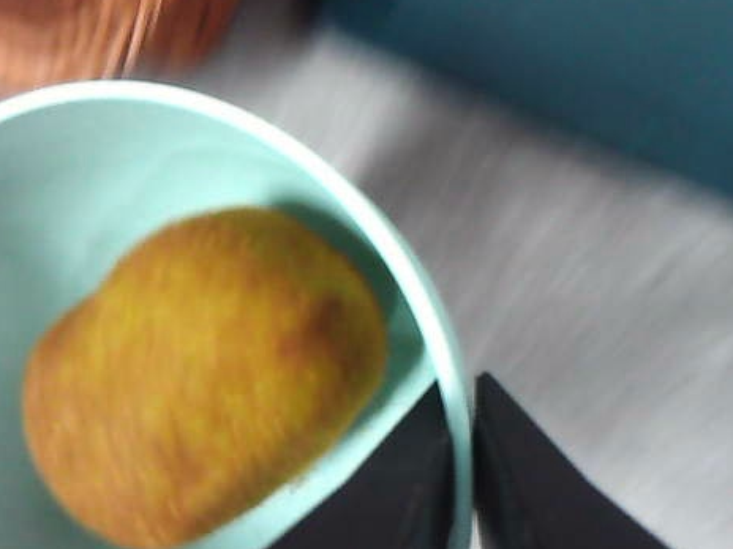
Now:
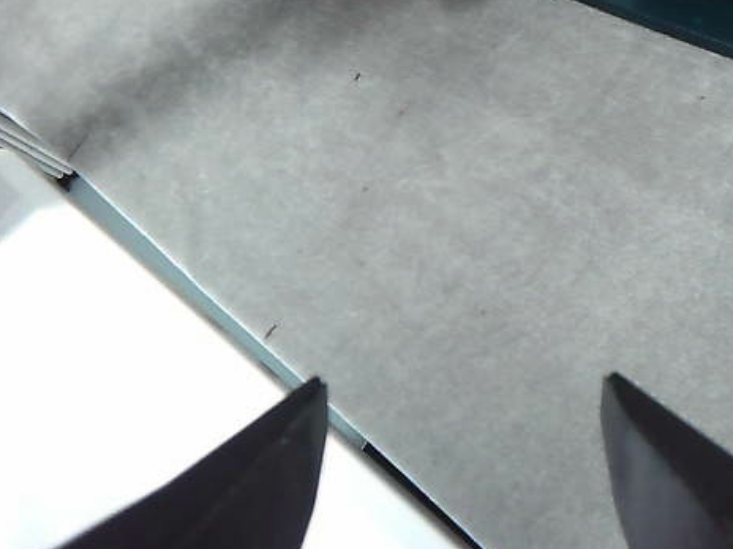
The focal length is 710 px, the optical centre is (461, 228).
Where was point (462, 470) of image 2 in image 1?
out of view
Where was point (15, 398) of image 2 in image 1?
out of view
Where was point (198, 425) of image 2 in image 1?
out of view
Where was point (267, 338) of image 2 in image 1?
out of view
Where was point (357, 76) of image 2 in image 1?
hidden
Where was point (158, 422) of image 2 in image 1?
out of view
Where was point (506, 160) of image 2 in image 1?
hidden
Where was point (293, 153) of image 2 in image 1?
hidden
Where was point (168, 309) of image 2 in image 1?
out of view
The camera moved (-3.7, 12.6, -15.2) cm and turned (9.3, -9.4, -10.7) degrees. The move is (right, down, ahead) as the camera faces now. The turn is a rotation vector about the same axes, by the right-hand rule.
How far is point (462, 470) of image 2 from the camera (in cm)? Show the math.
Match in image 1: out of view, so can't triangulate
Depth ≈ 31.6 cm
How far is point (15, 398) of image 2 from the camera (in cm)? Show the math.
Match in image 1: out of view, so can't triangulate
Depth ≈ 42.4 cm
